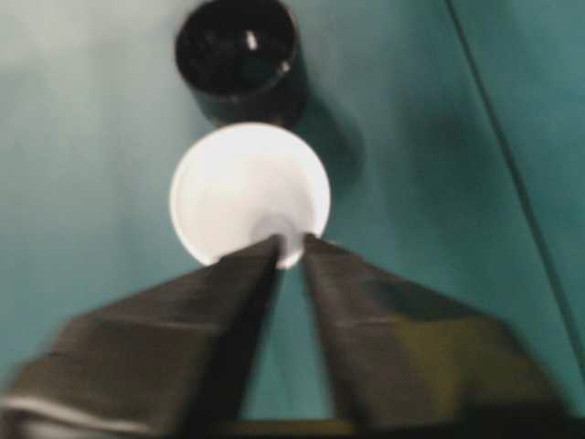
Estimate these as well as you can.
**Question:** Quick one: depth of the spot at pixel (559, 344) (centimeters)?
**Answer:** 31.4 cm

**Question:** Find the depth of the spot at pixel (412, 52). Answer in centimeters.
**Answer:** 37.6 cm

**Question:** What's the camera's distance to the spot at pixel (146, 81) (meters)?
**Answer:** 0.395 m

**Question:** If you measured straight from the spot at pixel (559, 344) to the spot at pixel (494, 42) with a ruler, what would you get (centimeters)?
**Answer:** 19.7 cm

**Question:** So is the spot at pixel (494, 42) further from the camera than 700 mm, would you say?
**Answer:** no

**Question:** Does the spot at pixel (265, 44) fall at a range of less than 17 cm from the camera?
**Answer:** no

